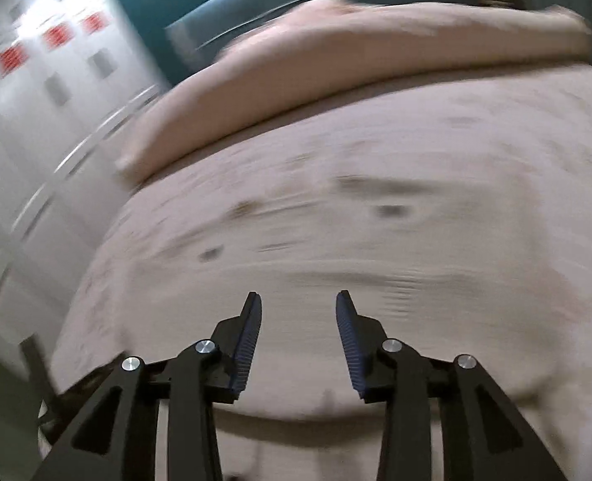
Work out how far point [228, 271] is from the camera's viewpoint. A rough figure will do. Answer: Around 29 centimetres.
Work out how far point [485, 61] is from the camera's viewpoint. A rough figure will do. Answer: Around 35 centimetres.
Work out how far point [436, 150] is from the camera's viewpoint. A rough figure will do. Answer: Around 27 centimetres.
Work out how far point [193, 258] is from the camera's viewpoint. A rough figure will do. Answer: Around 34 centimetres.
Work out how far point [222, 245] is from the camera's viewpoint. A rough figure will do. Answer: Around 32 centimetres.
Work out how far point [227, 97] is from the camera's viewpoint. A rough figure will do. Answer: Around 52 centimetres.
